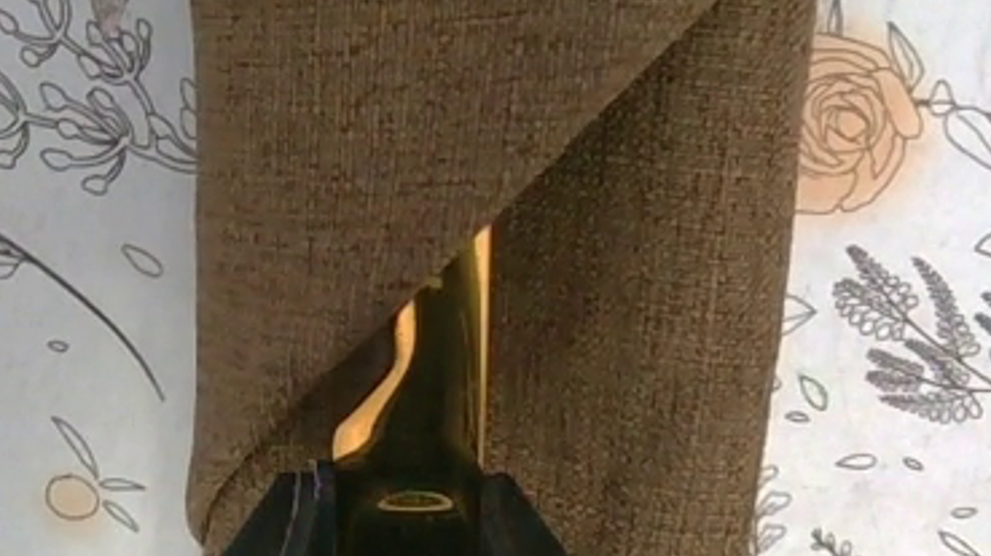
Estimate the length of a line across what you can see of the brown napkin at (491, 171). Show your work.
True span ≈ 8.3 cm
Endpoints: (201, 171), (794, 173)
Span in the image = √((794 - 201)² + (173 - 171)²) = 593 px
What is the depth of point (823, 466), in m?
0.18
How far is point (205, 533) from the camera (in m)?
0.17
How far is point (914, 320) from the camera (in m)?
0.18
